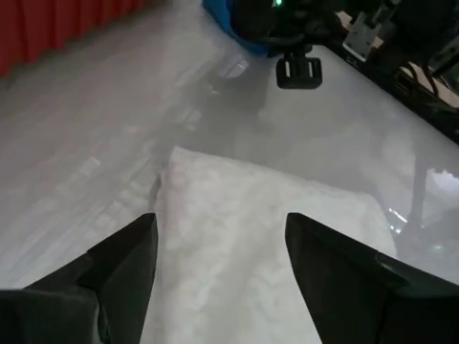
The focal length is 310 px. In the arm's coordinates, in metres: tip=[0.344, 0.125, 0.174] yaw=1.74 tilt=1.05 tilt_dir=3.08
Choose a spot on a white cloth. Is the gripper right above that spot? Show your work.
White cloth: at (227, 299)
Where the gripper would land: (128, 324)
Gap right in the image: about 0.078 m
Gap up in the image: about 0.023 m
Image right, in the arm's axes = (cos(yaw), sin(yaw)) = (cos(1.74), sin(1.74)) = (-0.168, 0.986)
Image up, in the arm's axes = (-sin(yaw), cos(yaw)) = (-0.986, -0.168)
Move = gap right * image right + gap up * image up = 0.078 * (-0.168, 0.986) + 0.023 * (-0.986, -0.168) = (-0.036, 0.073) m
Target = tip + move = (0.344, 0.125) + (-0.036, 0.073) = (0.308, 0.198) m
Distance to move = sqrt((-0.036)^2 + 0.073^2) = 0.081 m
Lined up (within 0.02 m)? 0.081 >= 0.02, so no
